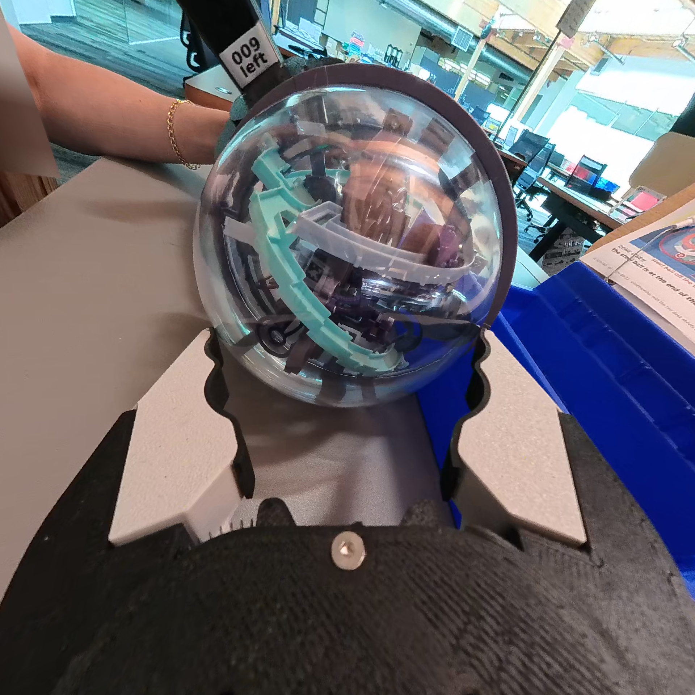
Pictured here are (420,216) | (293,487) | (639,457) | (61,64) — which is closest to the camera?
(420,216)

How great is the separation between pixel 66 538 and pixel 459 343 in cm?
13.2

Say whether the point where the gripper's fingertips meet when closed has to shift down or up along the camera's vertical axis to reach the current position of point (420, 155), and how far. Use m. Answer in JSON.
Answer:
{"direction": "up", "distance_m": 0.059}

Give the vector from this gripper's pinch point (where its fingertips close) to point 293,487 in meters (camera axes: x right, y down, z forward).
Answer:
(-0.030, 0.092, 0.009)

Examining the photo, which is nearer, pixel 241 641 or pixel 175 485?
pixel 241 641

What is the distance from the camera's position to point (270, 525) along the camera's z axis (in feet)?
0.185

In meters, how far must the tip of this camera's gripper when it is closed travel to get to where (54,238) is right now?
0.242

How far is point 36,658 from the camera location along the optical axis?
1.64 inches

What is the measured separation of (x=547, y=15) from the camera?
4.557 m

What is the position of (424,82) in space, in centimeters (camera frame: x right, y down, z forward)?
(2.9, -9.9, 10.9)

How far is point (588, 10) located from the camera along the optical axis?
2249mm

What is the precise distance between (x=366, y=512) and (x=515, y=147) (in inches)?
181.30

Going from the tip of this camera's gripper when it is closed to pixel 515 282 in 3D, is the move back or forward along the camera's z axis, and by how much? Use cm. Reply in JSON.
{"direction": "forward", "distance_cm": 36.5}

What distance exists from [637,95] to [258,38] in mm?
7321

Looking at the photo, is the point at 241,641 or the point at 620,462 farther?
the point at 620,462

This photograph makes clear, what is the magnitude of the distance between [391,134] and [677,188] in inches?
80.17

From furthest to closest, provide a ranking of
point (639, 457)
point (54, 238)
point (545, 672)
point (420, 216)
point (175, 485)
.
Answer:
1. point (639, 457)
2. point (54, 238)
3. point (420, 216)
4. point (175, 485)
5. point (545, 672)

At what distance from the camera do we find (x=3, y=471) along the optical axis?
126 millimetres

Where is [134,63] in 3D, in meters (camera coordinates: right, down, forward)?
(-2.303, -3.061, 3.147)

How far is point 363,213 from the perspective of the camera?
108mm

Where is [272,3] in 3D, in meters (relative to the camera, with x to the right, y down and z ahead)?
(-1.086, -4.968, 4.215)

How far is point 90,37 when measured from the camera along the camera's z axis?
327.6 cm

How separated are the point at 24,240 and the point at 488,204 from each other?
0.305 meters

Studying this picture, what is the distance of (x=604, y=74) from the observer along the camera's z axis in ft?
15.873

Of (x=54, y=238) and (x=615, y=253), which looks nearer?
(x=54, y=238)

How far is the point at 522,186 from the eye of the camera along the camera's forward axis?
181.30 inches

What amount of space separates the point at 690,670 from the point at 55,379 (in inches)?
9.34
